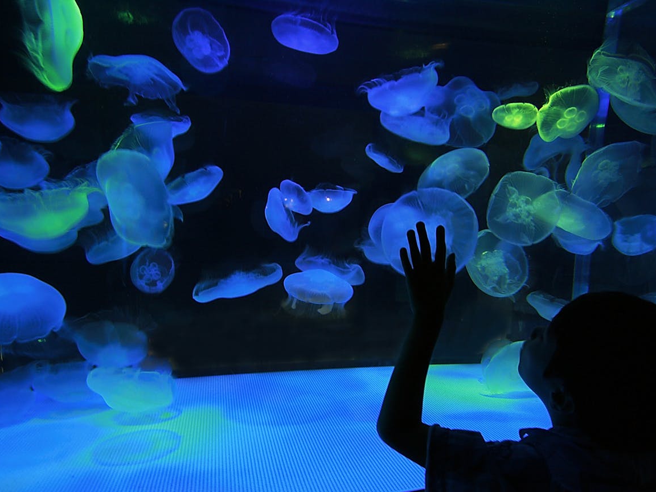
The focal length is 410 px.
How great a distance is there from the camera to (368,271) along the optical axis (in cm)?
319

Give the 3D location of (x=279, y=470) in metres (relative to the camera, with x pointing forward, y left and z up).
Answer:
(1.84, 0.22, -1.00)

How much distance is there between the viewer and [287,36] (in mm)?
2873

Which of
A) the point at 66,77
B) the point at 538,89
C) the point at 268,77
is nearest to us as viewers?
the point at 66,77

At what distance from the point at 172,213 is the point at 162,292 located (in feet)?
1.84

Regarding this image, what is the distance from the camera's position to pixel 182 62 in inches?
109

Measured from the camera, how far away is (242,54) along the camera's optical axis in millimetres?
2855

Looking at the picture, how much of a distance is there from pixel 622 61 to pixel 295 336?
3.39m

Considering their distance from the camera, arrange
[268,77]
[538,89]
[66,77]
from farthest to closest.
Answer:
[538,89] → [268,77] → [66,77]

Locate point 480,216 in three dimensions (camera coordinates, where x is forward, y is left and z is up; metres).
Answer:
(3.42, -1.24, 0.24)

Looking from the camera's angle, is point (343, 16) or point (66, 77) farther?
point (343, 16)

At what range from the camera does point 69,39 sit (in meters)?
2.39

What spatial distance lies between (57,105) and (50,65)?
23 centimetres

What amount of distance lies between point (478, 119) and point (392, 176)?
90cm

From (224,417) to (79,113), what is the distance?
207 centimetres

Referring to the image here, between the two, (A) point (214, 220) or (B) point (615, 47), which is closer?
(A) point (214, 220)

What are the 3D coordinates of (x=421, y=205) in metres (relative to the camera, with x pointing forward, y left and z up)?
(2.99, -0.67, 0.29)

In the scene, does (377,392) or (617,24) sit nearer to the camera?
(377,392)

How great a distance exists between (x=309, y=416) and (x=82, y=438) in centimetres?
121

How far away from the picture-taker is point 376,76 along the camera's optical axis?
10.3 feet

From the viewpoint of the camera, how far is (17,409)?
91.9 inches

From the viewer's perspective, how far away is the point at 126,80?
260 centimetres

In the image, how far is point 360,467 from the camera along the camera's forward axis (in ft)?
6.16
